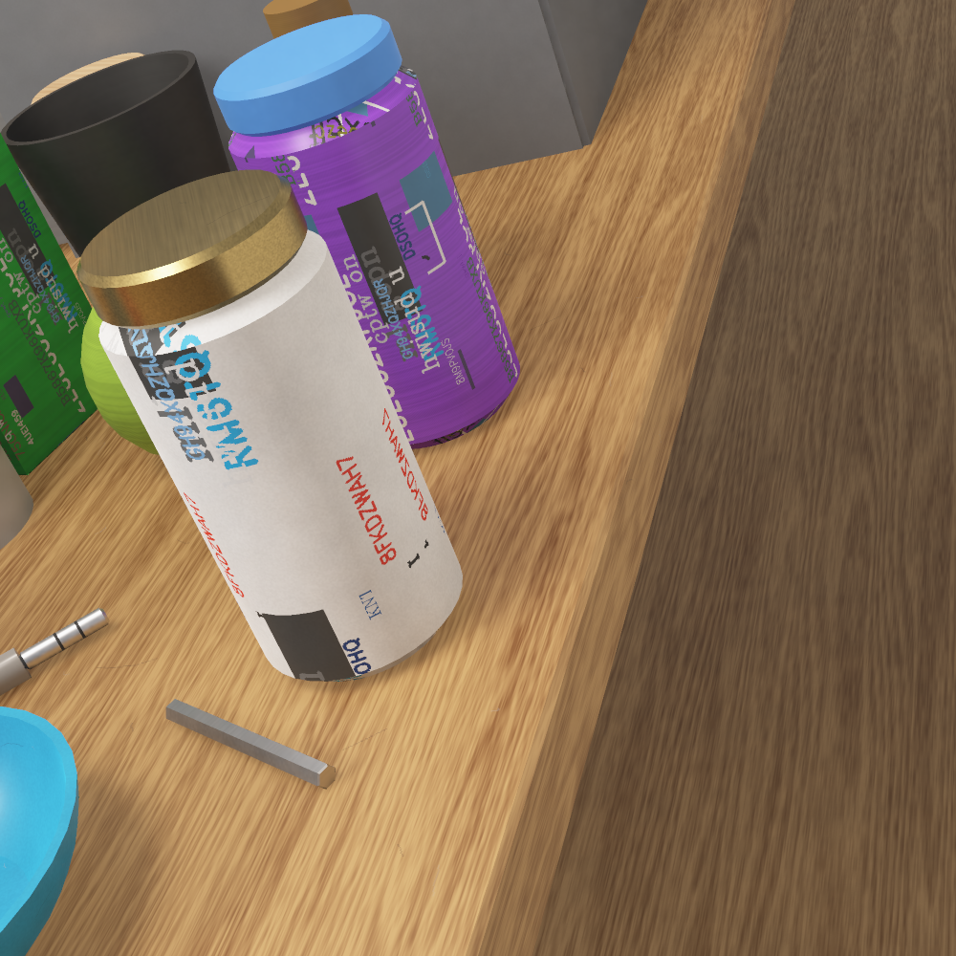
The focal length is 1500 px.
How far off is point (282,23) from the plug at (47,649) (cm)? Approximately 23 cm
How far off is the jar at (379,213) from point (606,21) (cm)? Approximately 34 cm
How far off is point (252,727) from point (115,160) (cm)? Approximately 27 cm
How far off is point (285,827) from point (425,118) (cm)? Approximately 23 cm
